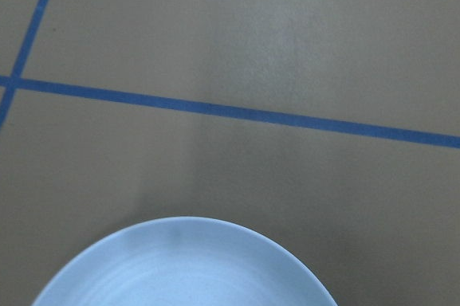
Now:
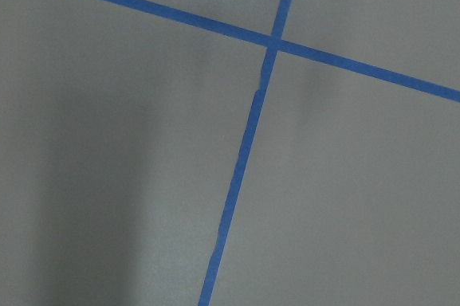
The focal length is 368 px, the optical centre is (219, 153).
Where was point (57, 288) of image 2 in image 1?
out of view
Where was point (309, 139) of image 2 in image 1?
out of view
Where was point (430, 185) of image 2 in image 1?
out of view
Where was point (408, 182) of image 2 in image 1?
out of view
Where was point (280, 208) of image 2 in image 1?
out of view
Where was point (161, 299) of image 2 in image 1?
out of view
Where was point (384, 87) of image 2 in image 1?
out of view
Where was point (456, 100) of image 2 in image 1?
out of view
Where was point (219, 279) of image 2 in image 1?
out of view
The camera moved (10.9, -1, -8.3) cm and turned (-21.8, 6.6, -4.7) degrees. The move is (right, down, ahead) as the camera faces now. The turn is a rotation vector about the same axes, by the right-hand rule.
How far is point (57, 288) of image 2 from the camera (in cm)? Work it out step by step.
Same point in image 1: out of view, so can't triangulate
Depth by eye: about 33.7 cm
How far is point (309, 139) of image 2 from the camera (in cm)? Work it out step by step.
Same point in image 1: out of view, so can't triangulate
Depth by eye: about 34.6 cm
